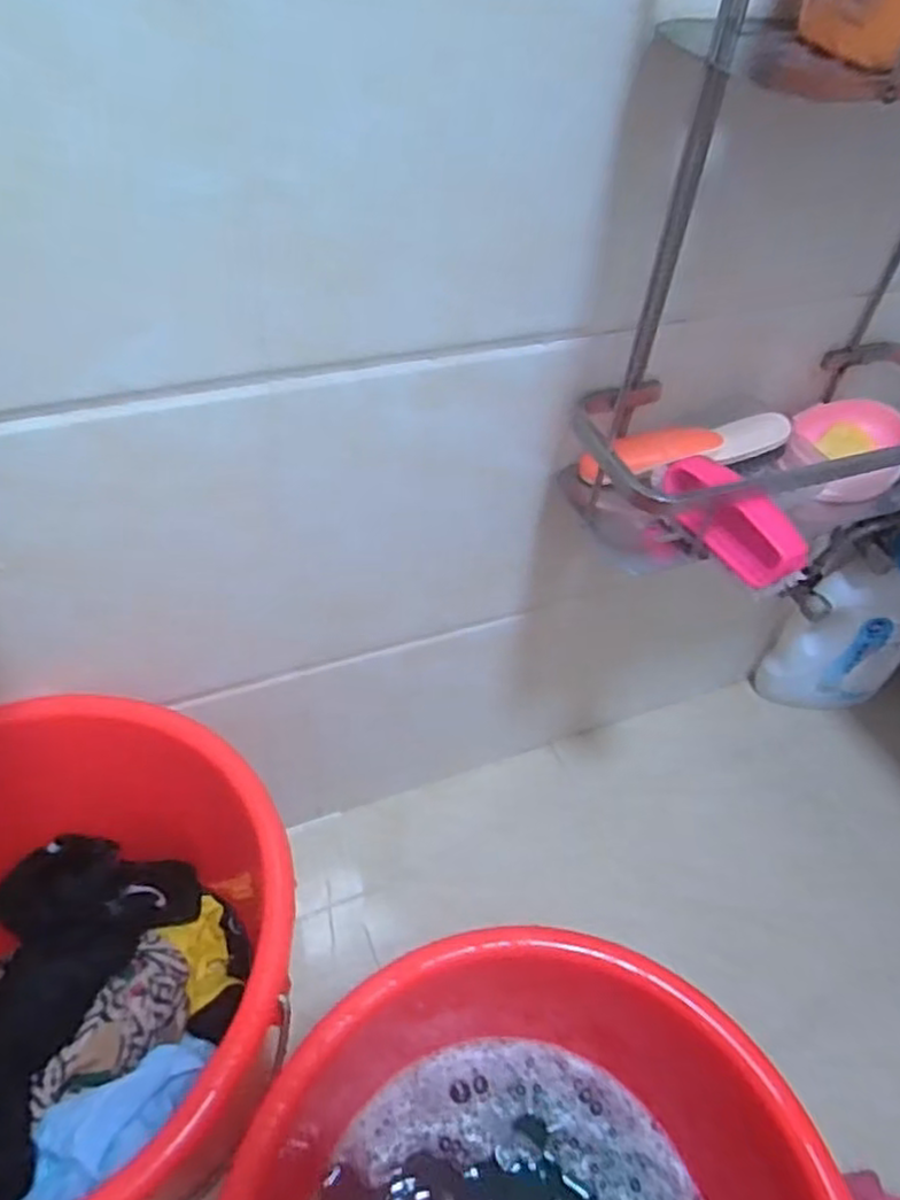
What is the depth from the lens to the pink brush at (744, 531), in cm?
57.3
